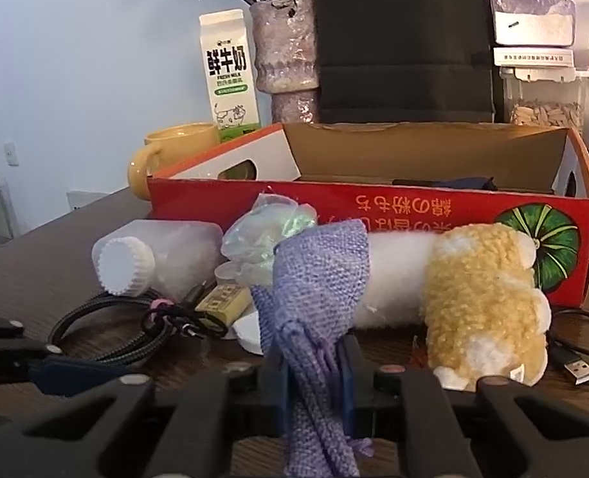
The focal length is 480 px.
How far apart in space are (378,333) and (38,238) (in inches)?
16.73

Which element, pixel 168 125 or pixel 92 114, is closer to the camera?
pixel 168 125

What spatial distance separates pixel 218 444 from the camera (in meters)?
0.068

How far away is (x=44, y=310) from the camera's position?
337 millimetres

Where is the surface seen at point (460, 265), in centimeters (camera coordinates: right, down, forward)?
(7.8, 1.2, 21.6)

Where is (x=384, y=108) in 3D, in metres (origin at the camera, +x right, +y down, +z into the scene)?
(0.126, -0.184, 0.648)

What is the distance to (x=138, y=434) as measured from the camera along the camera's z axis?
76 mm

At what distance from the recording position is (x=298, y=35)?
0.672 m

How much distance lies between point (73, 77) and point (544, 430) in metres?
1.367

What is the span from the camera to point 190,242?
12.72 inches

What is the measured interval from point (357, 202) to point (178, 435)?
235 millimetres

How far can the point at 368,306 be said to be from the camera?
0.242 metres

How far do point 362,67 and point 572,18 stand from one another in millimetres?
301

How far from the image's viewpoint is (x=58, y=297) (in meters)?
0.357

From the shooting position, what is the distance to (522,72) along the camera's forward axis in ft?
1.655

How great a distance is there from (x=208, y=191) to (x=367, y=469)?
23.4 cm

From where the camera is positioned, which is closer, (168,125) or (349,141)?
(349,141)

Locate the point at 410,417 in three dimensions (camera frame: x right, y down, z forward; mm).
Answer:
(19, 30, 75)

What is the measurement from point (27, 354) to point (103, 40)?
1.086 meters

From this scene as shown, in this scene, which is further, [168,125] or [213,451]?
[168,125]

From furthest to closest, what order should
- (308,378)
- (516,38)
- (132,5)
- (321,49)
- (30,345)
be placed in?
1. (132,5)
2. (321,49)
3. (516,38)
4. (30,345)
5. (308,378)

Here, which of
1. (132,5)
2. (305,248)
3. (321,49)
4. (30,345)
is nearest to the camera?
(305,248)

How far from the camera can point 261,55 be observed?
70.3cm
